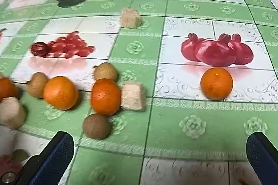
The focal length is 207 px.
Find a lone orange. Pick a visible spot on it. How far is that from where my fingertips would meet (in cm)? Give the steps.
Where the fingertips would meet: at (161, 130), depth ≈ 12.9 cm
Lone orange: at (216, 83), depth ≈ 17.8 cm
Ahead = object depth − fingertip depth = 17.8 − 12.9 = 4.9 cm
Right of the fingertips ≈ 4.9 cm
Down from the fingertips ≈ -2.8 cm
Straight-line distance = √(ahead² + right² + down²) = √(4.9² + 4.9² + (-2.8)²) = 7.5 cm
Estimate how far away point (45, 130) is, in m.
0.171
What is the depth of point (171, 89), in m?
0.202
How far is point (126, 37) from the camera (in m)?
0.260
